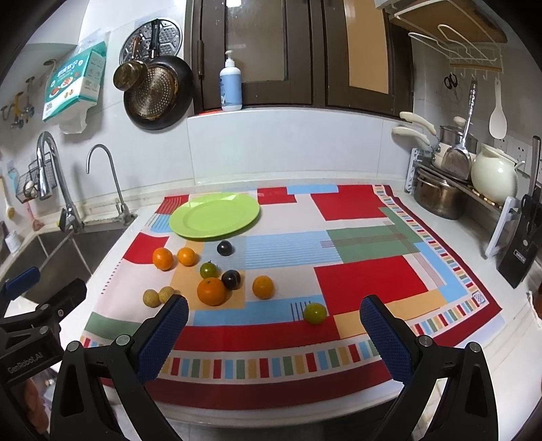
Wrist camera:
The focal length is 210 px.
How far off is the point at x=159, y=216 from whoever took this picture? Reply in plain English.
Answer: Along the camera's viewing axis, the point at x=159, y=216 is 48.4 centimeters out.
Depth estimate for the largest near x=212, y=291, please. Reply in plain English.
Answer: The distance from the camera to the largest near x=212, y=291 is 26.0 centimeters.
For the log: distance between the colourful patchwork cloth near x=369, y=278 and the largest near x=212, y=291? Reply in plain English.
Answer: The colourful patchwork cloth near x=369, y=278 and the largest near x=212, y=291 sit about 24.1 centimeters from each other.
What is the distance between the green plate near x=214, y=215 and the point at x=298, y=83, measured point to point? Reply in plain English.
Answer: The segment joining the green plate near x=214, y=215 and the point at x=298, y=83 has a length of 45.5 centimeters.
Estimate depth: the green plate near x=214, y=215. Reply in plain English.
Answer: From the lens, the green plate near x=214, y=215 is about 48.3 centimeters away.
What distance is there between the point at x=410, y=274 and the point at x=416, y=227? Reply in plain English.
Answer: distance from the point at x=410, y=274 to the point at x=416, y=227 is roughly 19.6 centimeters
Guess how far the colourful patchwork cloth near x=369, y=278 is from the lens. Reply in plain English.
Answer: The distance between the lens and the colourful patchwork cloth near x=369, y=278 is 30.7 centimeters.
